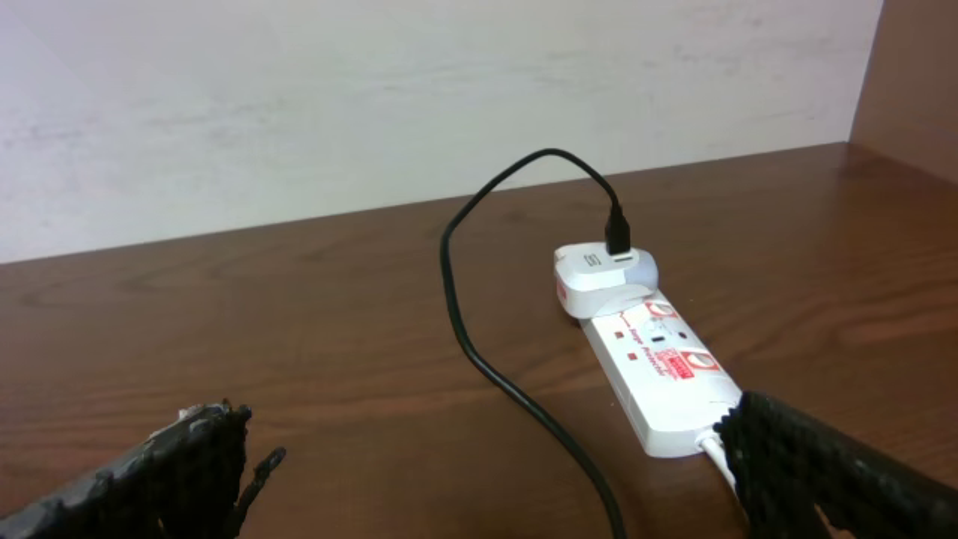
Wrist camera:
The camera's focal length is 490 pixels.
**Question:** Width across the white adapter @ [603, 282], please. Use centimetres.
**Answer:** 5.0 cm

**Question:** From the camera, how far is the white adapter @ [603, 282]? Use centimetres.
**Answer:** Close to 33.8 cm.

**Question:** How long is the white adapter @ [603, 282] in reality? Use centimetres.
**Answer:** Around 7.1 cm, longest side.

